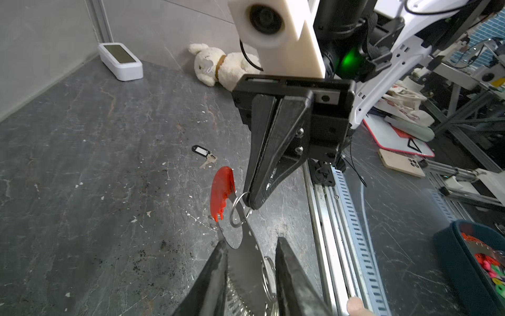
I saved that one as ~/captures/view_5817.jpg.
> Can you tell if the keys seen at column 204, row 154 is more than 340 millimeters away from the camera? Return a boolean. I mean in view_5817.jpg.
True
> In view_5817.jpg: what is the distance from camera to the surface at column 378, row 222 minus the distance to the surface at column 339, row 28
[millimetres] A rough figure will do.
305 millimeters farther.
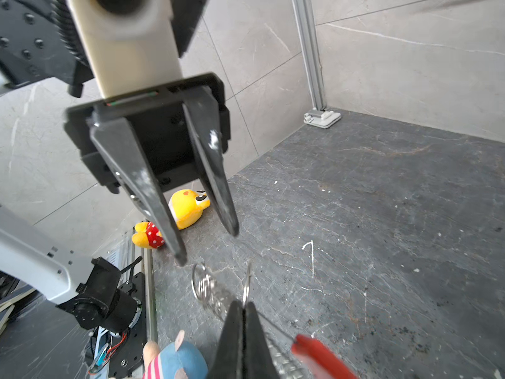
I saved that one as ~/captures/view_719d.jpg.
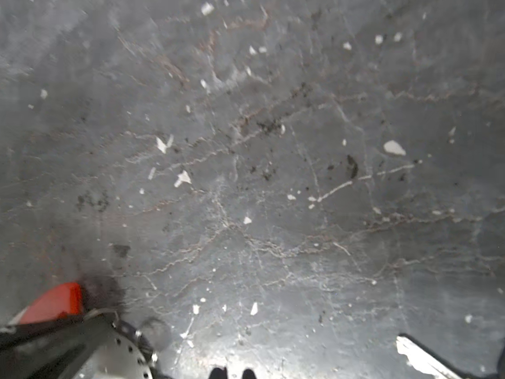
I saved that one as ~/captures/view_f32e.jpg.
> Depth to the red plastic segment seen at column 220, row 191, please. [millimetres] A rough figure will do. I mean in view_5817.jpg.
Its depth is about 160 millimeters.
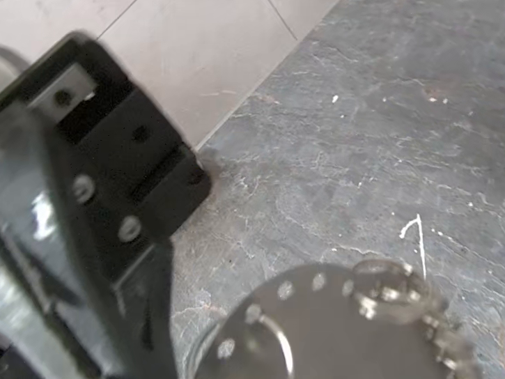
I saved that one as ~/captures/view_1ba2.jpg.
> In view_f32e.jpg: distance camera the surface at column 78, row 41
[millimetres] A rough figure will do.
Roughly 207 millimeters.
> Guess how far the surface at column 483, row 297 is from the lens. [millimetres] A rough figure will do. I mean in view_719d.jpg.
About 267 millimeters from the camera.
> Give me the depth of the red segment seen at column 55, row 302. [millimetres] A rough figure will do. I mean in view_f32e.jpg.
About 194 millimeters.
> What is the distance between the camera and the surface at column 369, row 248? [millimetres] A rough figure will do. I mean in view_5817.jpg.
The surface at column 369, row 248 sits about 417 millimeters away.
